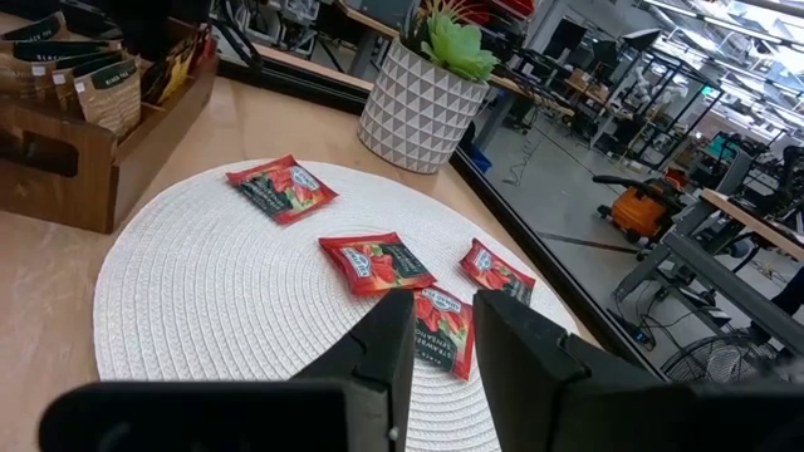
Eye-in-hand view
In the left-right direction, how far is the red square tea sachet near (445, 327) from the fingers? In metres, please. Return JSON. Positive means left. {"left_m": -0.019}
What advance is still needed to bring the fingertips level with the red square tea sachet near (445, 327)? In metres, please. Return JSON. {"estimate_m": 0.150}
